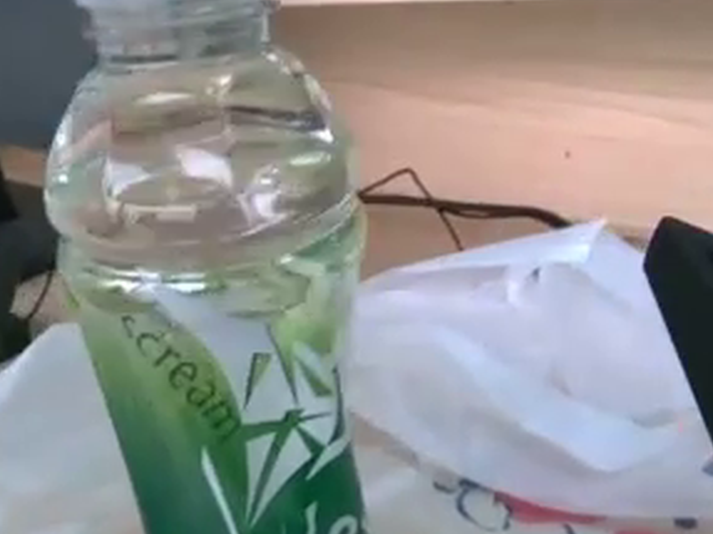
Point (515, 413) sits 35.2 cm from the camera.
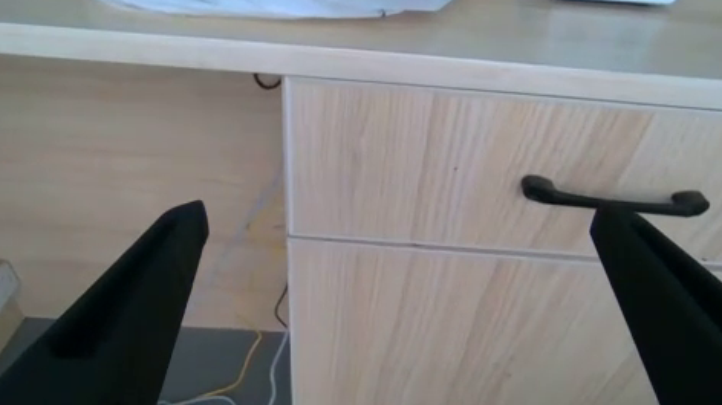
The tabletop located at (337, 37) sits 29.5 cm from the camera.
